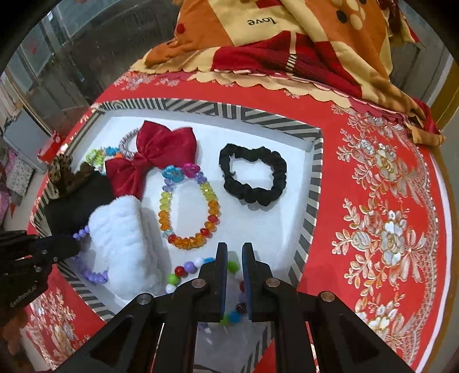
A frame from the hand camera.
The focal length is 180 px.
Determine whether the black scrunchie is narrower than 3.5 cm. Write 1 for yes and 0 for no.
0

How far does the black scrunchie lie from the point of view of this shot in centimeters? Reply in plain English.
I'd say 14.5 cm.

